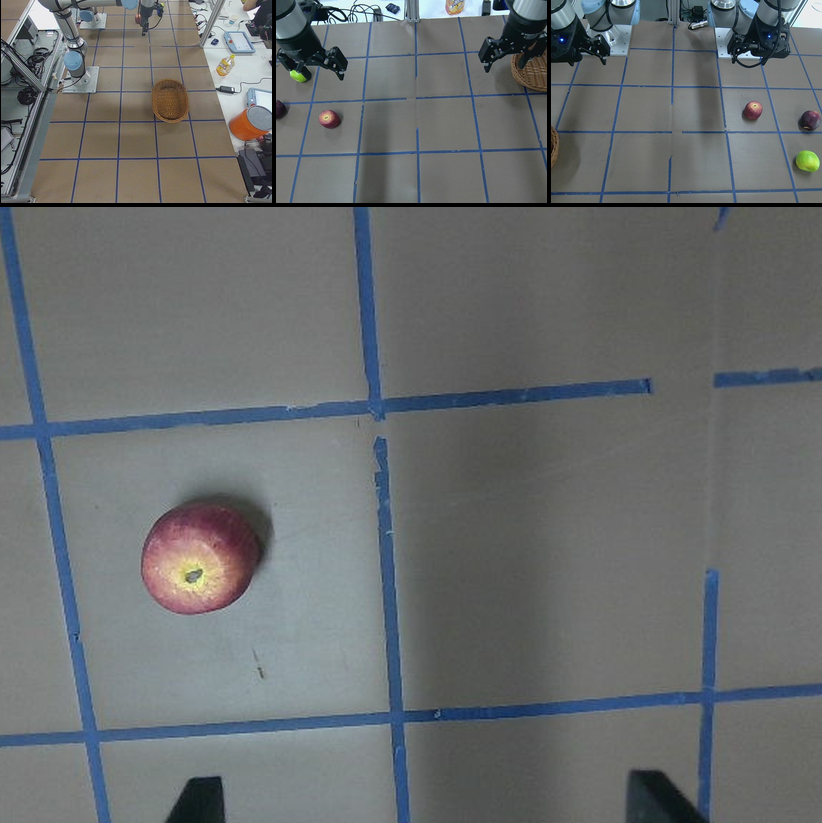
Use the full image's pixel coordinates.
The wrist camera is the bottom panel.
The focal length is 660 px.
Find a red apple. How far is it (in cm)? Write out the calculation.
Location: (199, 559)
Endpoints: (142, 559), (259, 559)
Span in the image = 259 - 142 = 117 px
Physical span ~ 7.7 cm
Distance from the camera = focal length * physical span / span in the image = 660 * 7.7 / 117 = 43.4 cm
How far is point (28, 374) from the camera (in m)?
0.46
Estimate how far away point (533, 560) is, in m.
0.49
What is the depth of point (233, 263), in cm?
44.5
